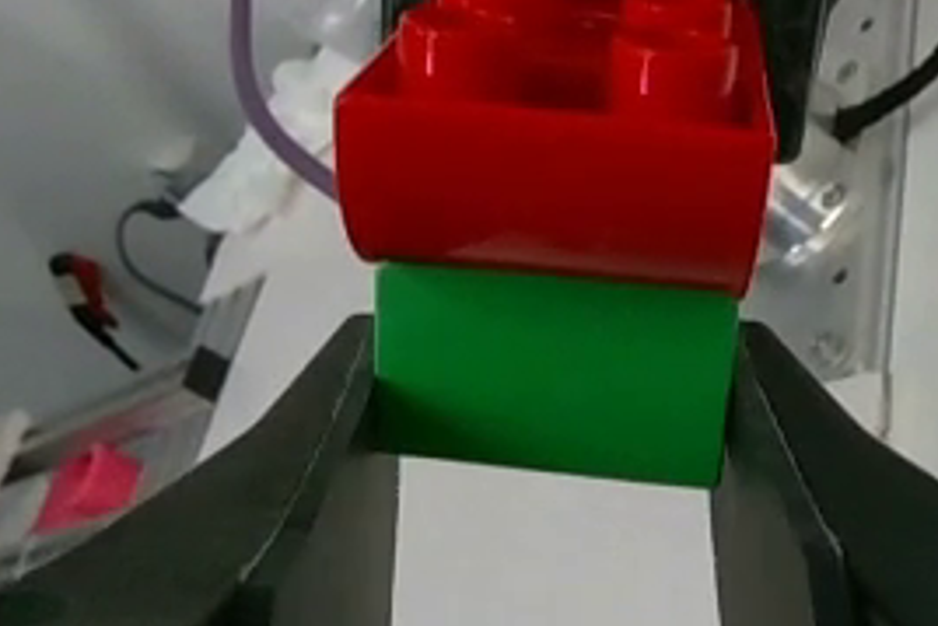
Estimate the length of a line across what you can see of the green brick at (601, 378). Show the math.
Real size ≈ 3.1 cm
Opposite edges: (377, 356), (725, 391)
Apparent size = √((725 − 377)² + (391 − 356)²) = 350 px
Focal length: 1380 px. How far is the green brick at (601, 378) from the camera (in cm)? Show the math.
Depth = focal length × real size ÷ apparent size = 1380 × 3.1 ÷ 350 = 12.2 cm
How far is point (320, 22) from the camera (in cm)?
93.0
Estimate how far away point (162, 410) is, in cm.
87.5
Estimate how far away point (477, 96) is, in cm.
10.7
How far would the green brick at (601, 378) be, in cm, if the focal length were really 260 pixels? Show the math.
Depth = focal length × real size ÷ apparent size = 260 × 3.1 ÷ 350 = 2.3 cm
